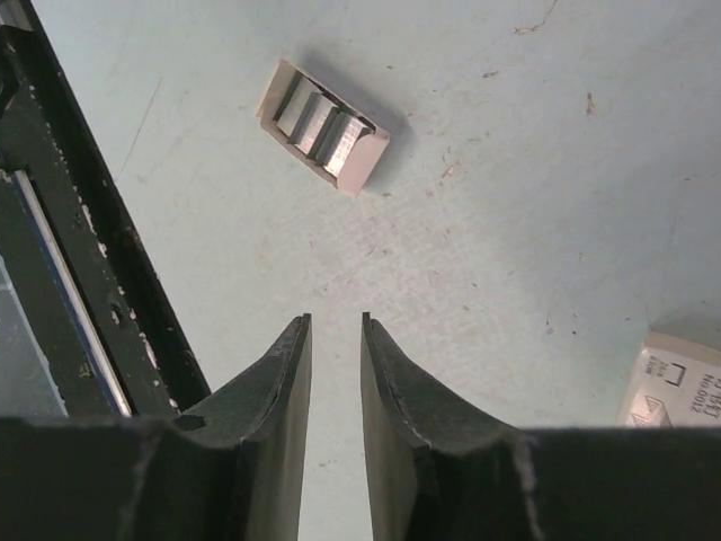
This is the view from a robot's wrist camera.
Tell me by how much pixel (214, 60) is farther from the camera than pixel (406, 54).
4.6 cm
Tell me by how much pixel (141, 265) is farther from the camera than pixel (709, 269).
15.0 cm
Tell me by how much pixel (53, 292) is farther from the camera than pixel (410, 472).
28.8 cm
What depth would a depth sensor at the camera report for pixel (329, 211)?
22.9 cm
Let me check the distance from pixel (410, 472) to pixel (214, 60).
24.6 cm
